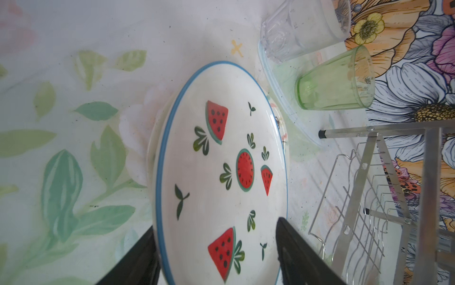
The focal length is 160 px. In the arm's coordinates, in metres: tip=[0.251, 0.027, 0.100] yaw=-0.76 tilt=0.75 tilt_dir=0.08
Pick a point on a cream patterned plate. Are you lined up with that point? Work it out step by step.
Cream patterned plate: at (218, 184)
Where the gripper would land if it went straight down: (202, 215)
Offset right in the image ≈ 0.020 m
Offset up in the image ≈ 0.017 m
Image right, in the arm's axes = (cos(yaw), sin(yaw)) = (cos(-0.76), sin(-0.76)) = (0.725, -0.689)
Image up, in the arm's axes = (-sin(yaw), cos(yaw)) = (0.689, 0.725)
Move = offset right × image right + offset up × image up = 0.020 × (0.725, -0.689) + 0.017 × (0.689, 0.725) = (0.026, -0.001) m
New position = tip + move = (0.251, 0.027) + (0.026, -0.001) = (0.277, 0.026) m
Length of the move = √(0.026² + (-0.001)²) = 0.026 m
Lined up (within 0.02 m)? 0.026 ≥ 0.02, so no
